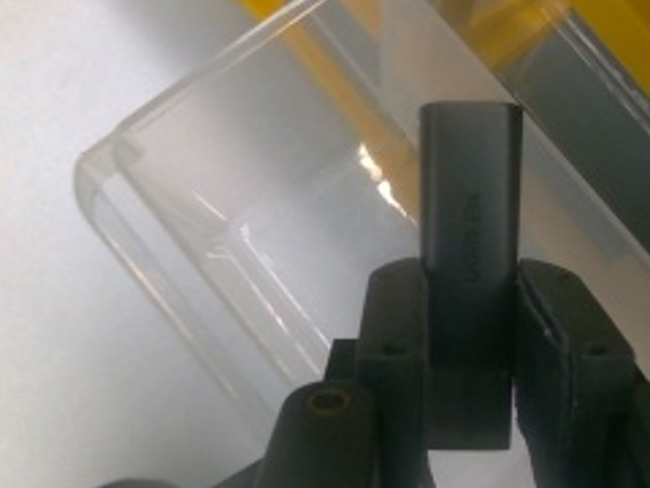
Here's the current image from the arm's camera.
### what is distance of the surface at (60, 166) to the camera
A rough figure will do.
Approx. 33cm

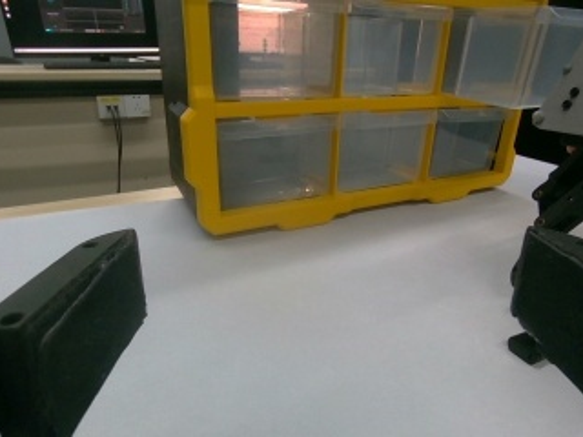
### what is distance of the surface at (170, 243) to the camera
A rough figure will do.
Approx. 35cm

